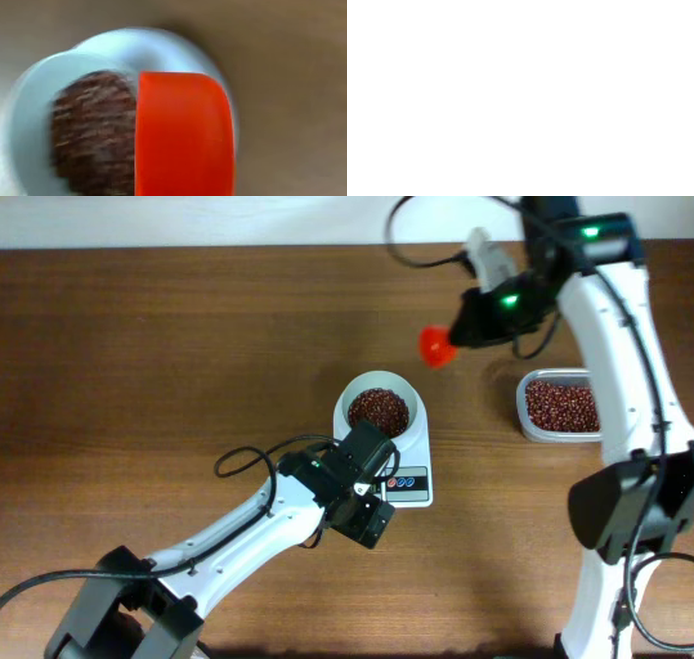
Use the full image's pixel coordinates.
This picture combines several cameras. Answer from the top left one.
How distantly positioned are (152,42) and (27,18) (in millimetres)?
152

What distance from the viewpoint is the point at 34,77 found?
0.257 meters

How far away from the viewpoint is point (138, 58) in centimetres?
27.6

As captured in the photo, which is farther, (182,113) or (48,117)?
(48,117)

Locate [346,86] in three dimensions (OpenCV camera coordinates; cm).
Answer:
(11.3, -0.7, 26.7)

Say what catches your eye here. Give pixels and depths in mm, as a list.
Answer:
- glossy orange-red plastic scoop [182, 161]: 101 mm
- bowl [31, 117]: 275 mm

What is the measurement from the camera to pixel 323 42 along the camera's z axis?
0.890 feet

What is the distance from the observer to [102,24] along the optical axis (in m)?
0.330

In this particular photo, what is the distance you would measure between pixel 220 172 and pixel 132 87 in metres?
0.170

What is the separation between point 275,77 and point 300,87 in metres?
0.018

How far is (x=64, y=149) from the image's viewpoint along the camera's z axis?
11.24 inches

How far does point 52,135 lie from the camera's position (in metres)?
0.288

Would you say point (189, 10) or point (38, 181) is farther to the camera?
point (189, 10)

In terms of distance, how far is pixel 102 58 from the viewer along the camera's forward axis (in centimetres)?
26.3

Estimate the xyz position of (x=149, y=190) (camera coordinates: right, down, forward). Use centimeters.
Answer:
(-0.6, 2.4, 9.9)

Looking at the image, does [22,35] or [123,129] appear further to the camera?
[22,35]

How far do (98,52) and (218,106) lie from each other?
192 millimetres

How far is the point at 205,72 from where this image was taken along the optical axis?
0.273m
